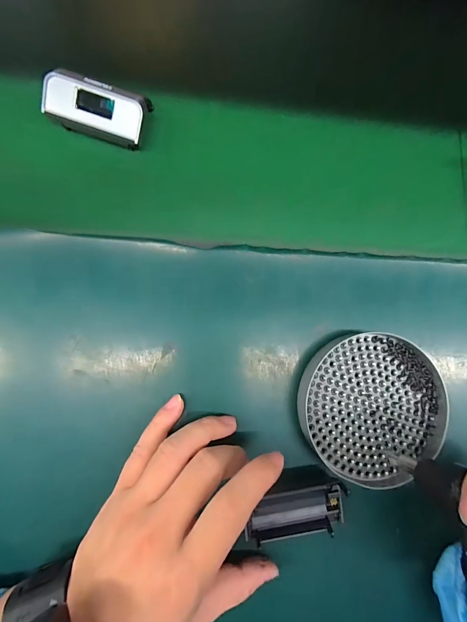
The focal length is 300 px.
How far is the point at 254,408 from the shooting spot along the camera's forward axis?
0.239 metres

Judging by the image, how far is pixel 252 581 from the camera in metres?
0.206

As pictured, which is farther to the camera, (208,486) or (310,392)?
(310,392)

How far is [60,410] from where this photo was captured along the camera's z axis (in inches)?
9.12

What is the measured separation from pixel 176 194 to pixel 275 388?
190 mm

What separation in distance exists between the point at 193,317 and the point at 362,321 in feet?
0.469

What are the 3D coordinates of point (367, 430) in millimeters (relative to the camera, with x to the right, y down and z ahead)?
(105, 94, 236)

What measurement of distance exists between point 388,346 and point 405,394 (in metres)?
0.041

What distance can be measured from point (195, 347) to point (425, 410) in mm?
192

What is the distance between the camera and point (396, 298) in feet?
0.842

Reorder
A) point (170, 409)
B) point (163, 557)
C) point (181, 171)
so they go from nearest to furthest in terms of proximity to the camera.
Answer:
point (163, 557) → point (170, 409) → point (181, 171)

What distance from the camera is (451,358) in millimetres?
262

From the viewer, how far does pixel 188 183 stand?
0.272m

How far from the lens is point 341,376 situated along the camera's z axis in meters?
0.237

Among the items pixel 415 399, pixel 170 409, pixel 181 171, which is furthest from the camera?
pixel 181 171

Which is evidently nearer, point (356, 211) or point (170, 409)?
point (170, 409)

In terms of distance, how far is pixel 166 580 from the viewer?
15.8cm

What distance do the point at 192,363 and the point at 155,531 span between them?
0.351ft

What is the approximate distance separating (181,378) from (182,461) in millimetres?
61

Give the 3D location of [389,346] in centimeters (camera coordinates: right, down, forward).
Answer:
(12.6, 2.9, 24.3)

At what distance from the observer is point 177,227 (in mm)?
272

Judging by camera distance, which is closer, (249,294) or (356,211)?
(249,294)

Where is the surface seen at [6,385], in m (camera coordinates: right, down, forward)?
(-0.167, 0.055, 0.221)
